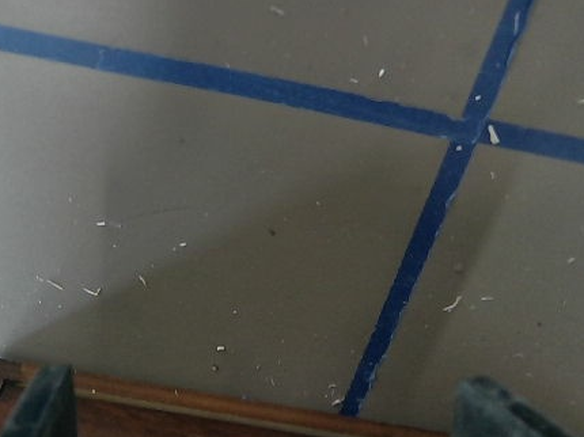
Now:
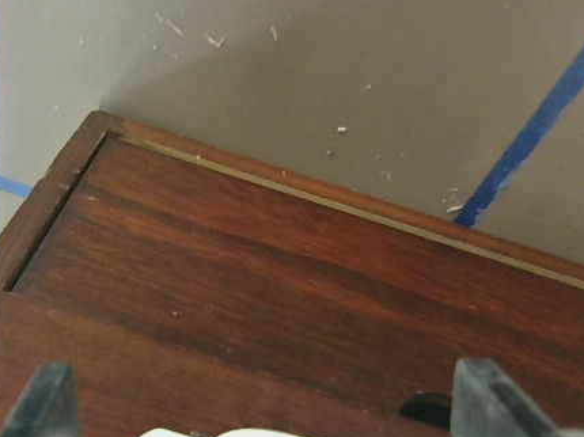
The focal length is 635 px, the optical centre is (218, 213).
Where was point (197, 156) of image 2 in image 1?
[92, 391]
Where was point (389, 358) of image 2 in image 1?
out of view
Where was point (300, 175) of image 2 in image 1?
[193, 392]
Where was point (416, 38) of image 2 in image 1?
[263, 272]
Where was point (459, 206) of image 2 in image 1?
[341, 399]
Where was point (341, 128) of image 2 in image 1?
[220, 347]
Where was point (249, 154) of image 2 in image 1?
[143, 378]
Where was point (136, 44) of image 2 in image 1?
[22, 301]
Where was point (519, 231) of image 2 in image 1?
[398, 412]
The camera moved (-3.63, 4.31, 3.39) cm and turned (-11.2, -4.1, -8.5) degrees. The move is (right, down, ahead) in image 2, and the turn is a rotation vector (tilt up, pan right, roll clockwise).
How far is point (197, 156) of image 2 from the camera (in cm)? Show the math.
In image 1: (92, 391)
Lens distortion: small
Without the rotation = (92, 391) rotated by (11.2, 4.1, 8.5) degrees = (127, 245)
Disparity in y = 245 - 156 = 89 px
Pixels from centre = 245 - 213 = 32 px
Depth = (focal length * move down - pixels from centre * move ahead) / disparity = (635 * 4.31 - 32 * 3.39) / 89 = (2736.85 - 108.48) / 89 = 2628.37 / 89 = 29.5 cm
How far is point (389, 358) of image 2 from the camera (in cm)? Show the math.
In image 1: out of view, so can't triangulate
Estimated depth ≈ 23.5 cm
